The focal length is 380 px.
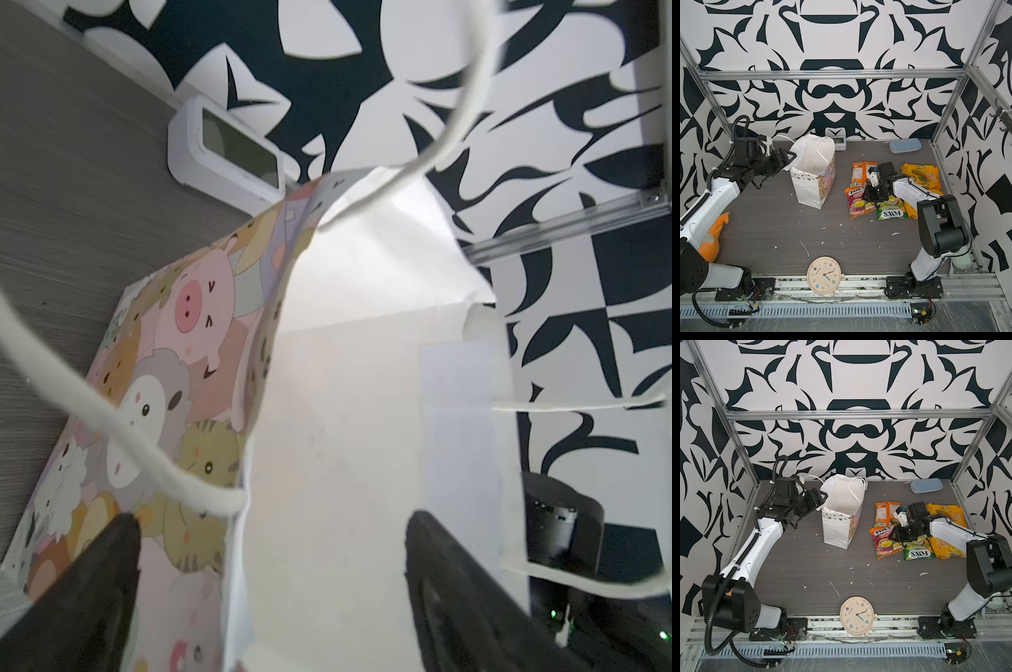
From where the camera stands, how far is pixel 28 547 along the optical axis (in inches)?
7.76

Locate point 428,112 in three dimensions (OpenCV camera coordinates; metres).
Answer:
(0.114, -0.269, 0.503)

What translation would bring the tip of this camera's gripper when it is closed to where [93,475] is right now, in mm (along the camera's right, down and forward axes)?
(-106, 20, 83)

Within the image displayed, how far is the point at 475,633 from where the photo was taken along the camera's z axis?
0.072 metres

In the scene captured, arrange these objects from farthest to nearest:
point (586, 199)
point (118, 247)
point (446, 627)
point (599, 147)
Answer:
point (586, 199), point (599, 147), point (118, 247), point (446, 627)

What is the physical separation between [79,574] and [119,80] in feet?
1.370

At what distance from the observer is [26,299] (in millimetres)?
243

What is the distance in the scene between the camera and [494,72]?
1.511ft

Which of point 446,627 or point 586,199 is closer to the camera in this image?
point 446,627

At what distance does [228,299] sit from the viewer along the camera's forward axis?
0.163m

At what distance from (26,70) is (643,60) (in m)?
0.625

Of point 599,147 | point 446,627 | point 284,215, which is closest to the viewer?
point 446,627

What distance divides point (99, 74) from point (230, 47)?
136 millimetres

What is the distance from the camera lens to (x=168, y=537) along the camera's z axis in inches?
4.89

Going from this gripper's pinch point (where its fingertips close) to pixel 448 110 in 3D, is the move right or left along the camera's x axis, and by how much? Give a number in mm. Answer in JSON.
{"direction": "right", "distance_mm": 156}

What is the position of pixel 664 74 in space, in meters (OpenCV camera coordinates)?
(0.338, -0.259, 0.455)

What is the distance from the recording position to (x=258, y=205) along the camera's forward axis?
431 mm

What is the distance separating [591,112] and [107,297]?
2.025ft

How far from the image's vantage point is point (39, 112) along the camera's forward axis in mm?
265

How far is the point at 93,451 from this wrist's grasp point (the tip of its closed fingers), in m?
0.148

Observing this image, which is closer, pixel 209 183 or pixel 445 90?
pixel 209 183

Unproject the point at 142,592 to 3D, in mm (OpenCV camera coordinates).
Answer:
(-67, 83, 122)

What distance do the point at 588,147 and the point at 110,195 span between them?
64.4 centimetres

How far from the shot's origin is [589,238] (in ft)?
2.521

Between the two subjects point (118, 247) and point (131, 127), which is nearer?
point (118, 247)

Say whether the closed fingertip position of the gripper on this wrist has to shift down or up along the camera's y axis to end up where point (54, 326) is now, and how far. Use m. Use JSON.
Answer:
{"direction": "up", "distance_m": 0.054}

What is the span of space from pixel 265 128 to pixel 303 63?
0.313 feet
